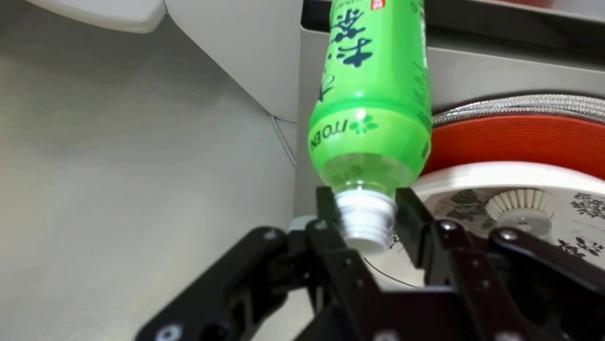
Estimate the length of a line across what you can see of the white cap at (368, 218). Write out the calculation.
Physical size ≈ 2.9 cm
Edges: (363, 189), (375, 253)
Size in the image = √((375 - 363)² + (253 - 189)²) = 65 px
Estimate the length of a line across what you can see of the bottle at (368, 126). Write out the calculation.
Physical size ≈ 6.3 cm
Edges: (309, 126), (431, 126)
Size in the image = 431 - 309 = 122 px
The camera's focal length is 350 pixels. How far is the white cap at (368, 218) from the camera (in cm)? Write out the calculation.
Depth = focal length × physical size / size in the image = 350 × 2.9 / 65 = 15.6 cm
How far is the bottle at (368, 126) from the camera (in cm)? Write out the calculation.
Depth = focal length × physical size / size in the image = 350 × 6.3 / 122 = 18.1 cm
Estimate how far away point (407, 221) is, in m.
0.149
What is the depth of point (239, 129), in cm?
85.7
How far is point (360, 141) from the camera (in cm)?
16.5
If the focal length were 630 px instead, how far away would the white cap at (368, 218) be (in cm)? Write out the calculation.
Depth = focal length × physical size / size in the image = 630 × 2.9 / 65 = 28.1 cm
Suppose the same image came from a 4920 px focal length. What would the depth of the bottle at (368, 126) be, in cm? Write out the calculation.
Depth = focal length × physical size / size in the image = 4920 × 6.3 / 122 = 254.1 cm
